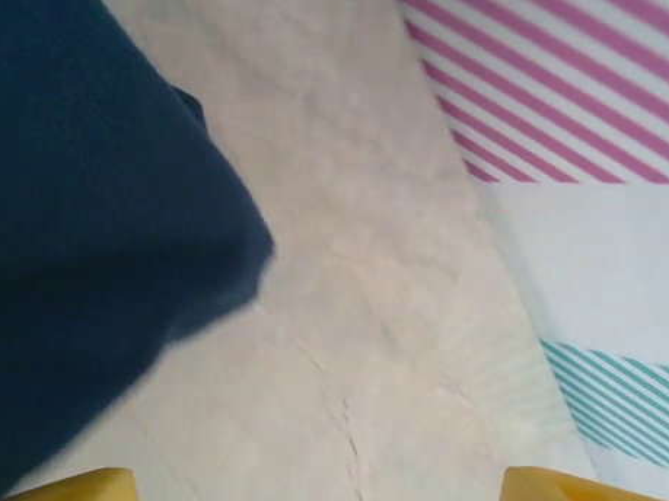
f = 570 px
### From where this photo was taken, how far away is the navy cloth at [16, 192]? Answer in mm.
Approx. 89 millimetres

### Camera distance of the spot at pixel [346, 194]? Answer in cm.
Approx. 14.6 centimetres

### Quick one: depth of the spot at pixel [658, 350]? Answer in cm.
Approx. 19.9 centimetres

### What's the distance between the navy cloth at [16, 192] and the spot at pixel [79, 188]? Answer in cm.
Approx. 1.0 centimetres

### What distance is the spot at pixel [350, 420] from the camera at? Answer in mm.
Approx. 157 millimetres

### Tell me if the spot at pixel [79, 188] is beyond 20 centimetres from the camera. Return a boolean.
False

